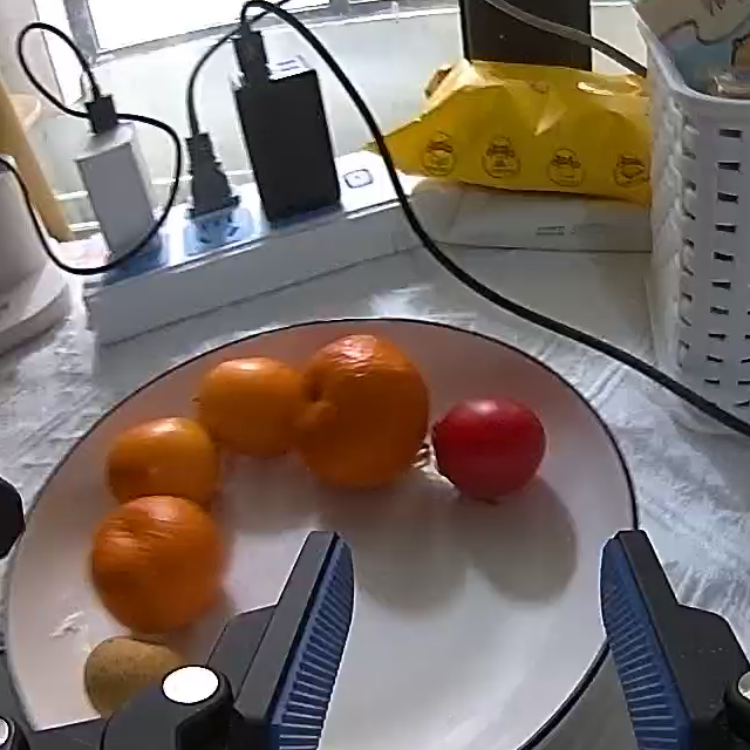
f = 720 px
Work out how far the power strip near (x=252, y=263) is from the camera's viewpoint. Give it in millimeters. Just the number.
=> 310
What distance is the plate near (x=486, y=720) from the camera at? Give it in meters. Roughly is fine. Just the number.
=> 0.15
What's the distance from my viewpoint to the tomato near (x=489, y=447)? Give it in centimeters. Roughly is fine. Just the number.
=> 19
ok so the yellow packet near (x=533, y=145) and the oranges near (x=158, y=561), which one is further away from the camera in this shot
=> yellow packet
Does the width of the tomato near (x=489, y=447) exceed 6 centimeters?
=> no
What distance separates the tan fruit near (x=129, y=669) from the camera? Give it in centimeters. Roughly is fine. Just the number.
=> 15
